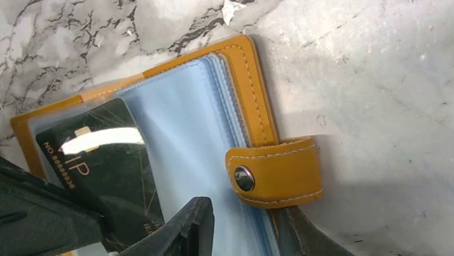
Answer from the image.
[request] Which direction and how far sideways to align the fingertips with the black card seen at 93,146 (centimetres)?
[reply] left 7.1 cm
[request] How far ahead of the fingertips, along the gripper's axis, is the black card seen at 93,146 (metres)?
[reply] 0.036 m
